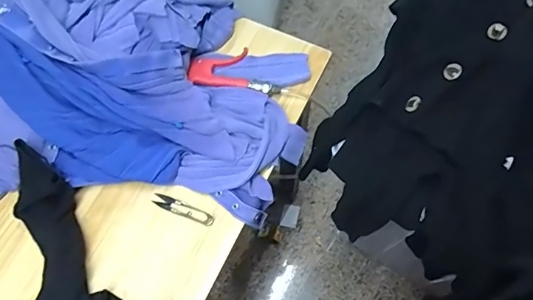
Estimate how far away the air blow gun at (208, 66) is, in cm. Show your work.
Endpoints: (187, 76), (272, 86)
Actual span ≈ 14.6 cm
Span in pixels = √((272 − 187)² + (86 − 76)²) = 86 px
Focal length ≈ 420 px
Distance = focal length × actual span ÷ span in pixels = 420 × 14.6 ÷ 86 = 71.3 cm
